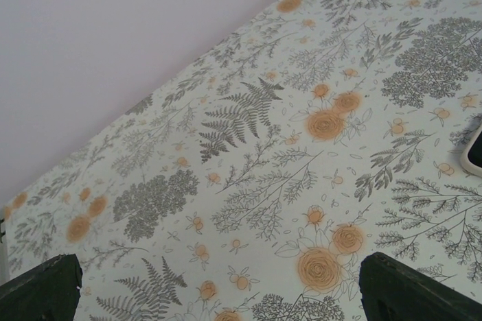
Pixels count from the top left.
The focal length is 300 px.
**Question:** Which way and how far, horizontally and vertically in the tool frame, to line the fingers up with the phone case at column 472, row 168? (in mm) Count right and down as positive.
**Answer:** [+239, +49]

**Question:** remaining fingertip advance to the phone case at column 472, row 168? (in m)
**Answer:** 0.180

